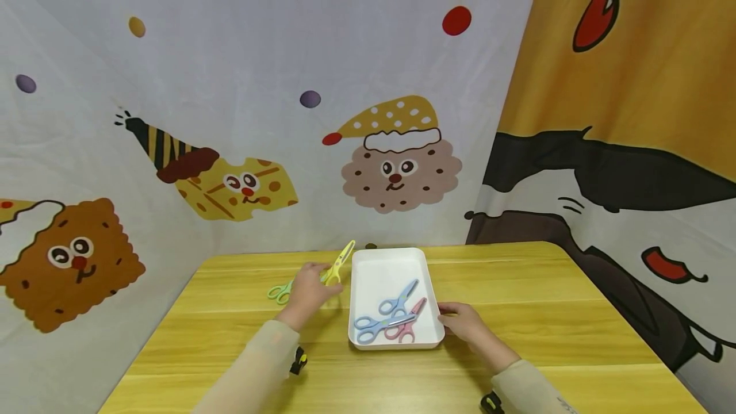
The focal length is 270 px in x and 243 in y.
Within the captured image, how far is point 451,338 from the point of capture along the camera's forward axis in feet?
1.824

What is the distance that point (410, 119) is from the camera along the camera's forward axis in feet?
1.710

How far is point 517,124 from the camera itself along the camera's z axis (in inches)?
21.34

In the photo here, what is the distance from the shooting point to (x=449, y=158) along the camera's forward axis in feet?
1.906

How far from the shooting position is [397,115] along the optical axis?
51.4 centimetres

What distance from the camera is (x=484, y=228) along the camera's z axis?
2.439 ft

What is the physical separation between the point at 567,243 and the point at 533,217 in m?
0.119

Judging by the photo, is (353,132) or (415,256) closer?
(353,132)

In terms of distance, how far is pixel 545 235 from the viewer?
76.5 cm

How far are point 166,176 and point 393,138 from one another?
502 millimetres

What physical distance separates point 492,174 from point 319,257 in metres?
0.495

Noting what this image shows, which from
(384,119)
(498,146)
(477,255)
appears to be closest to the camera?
(384,119)

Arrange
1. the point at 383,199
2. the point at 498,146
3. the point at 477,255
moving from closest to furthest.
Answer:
the point at 498,146 → the point at 383,199 → the point at 477,255

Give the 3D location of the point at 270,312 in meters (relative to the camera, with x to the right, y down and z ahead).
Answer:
(-0.219, 0.266, 0.617)

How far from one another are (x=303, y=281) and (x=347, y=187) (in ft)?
0.810

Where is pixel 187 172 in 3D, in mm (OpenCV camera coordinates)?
(-388, -84, 584)

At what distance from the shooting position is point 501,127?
544 millimetres

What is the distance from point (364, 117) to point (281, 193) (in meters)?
0.274

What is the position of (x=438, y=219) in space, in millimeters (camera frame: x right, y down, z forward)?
(194, 36, 716)

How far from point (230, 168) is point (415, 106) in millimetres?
414

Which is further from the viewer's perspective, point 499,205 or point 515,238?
point 515,238

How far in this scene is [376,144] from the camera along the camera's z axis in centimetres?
55.1

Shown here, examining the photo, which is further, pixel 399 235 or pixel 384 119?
pixel 399 235
